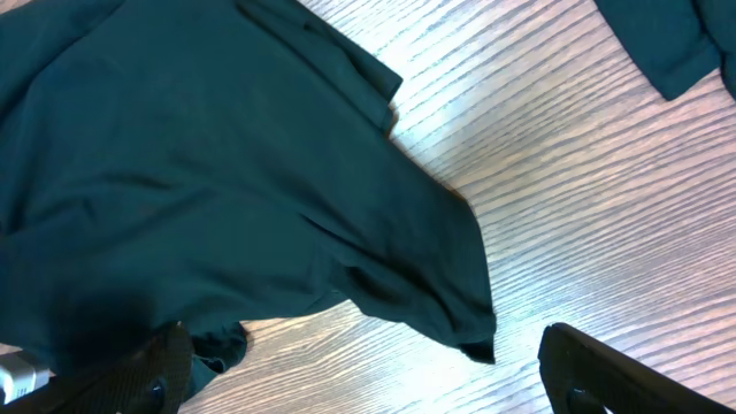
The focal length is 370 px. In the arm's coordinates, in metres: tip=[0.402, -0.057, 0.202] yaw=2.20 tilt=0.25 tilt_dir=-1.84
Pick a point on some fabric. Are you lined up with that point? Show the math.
Fabric: at (215, 200)
Where the gripper would land: (407, 189)
Error right in the picture ≈ -0.168 m
Error up in the picture ≈ -0.016 m
Picture right, in the arm's axes = (cos(yaw), sin(yaw)) = (cos(2.20), sin(2.20)) = (-0.589, 0.808)
Picture up, in the arm's axes = (-sin(yaw), cos(yaw)) = (-0.808, -0.589)
Move = error right × picture right + error up × picture up = -0.168 × (-0.589, 0.808) + (-0.016) × (-0.808, -0.589) = (0.112, -0.126) m
Goal = tip + move = (0.402, -0.057) + (0.112, -0.126) = (0.514, -0.183) m
Length of the move = √(0.112² + (-0.126)²) = 0.169 m
Lined up (within 0.02 m)? 0.169 ≥ 0.02, so no
